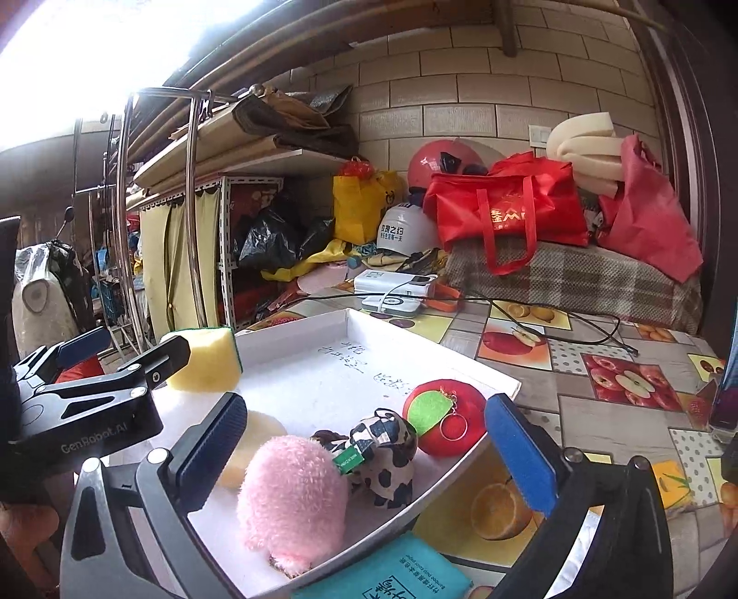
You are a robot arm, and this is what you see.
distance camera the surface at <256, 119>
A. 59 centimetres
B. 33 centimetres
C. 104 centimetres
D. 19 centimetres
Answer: A
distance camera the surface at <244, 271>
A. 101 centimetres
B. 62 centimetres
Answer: A
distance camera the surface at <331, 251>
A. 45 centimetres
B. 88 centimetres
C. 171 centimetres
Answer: B
